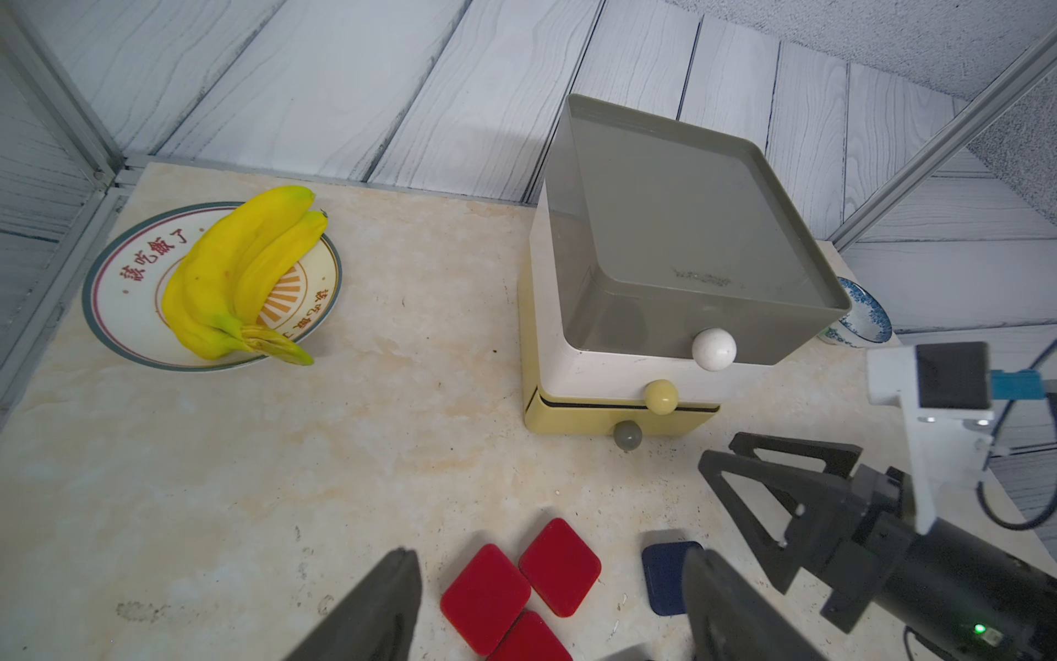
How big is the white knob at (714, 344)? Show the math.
Actual span ≈ 2.8 cm
Opposite edges: (714, 328), (714, 371)
Span in the image = 371 − 328 = 43 px
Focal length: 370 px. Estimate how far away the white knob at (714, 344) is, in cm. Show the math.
Depth = focal length × actual span ÷ span in the image = 370 × 2.8 ÷ 43 = 24.1 cm
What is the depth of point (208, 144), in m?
0.443
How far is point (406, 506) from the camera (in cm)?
32.0
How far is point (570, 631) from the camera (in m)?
0.306
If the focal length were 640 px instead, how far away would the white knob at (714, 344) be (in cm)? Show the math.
Depth = focal length × actual span ÷ span in the image = 640 × 2.8 ÷ 43 = 41.7 cm
